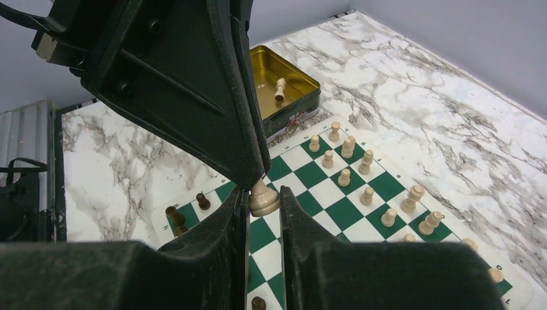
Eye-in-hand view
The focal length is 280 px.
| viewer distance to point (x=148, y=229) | 37.6 cm. |
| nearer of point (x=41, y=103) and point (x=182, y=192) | Point (x=182, y=192). |
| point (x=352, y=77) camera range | 54.0 cm. |
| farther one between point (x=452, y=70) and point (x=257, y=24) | Point (x=257, y=24). |
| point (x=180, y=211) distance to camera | 38.7 cm. |
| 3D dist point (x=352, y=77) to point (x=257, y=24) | 27.8 cm. |
